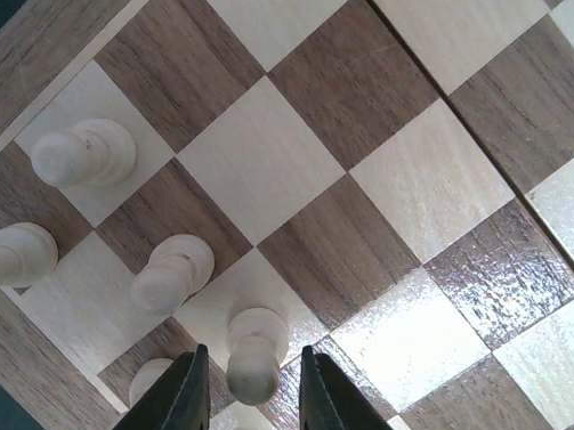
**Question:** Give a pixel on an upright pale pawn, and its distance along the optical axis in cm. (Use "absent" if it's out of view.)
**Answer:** (253, 364), 9.2 centimetres

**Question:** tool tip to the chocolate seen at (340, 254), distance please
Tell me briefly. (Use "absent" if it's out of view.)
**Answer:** absent

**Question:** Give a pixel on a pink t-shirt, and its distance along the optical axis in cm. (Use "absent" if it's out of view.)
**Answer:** absent

